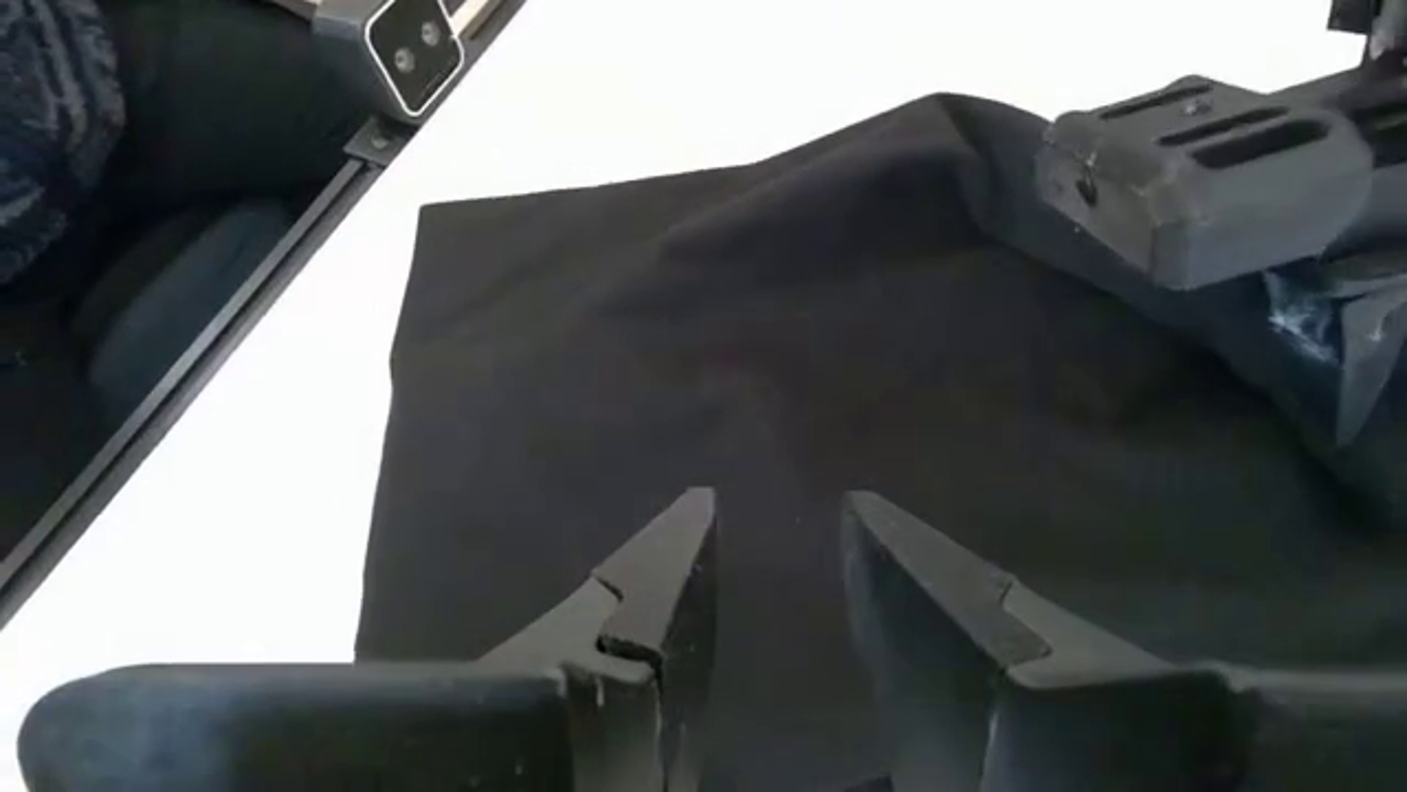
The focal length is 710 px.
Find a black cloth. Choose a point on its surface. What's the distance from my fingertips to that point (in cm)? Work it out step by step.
Where the fingertips would meet: at (773, 520), depth ≈ 10.9 cm
Black cloth: at (818, 322), depth ≈ 23.4 cm
Ahead = object depth - fingertip depth = 23.4 - 10.9 = 12.5 cm
Right of the fingertips ≈ 2.7 cm
Down from the fingertips ≈ -4.4 cm
Total distance = sqrt(ahead^2 + right^2 + down^2) = sqrt(12.5^2 + 2.7^2 + (-4.4)^2) = 13.5 cm
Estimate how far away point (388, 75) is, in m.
0.29
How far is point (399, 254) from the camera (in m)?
0.29
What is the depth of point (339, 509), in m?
0.24
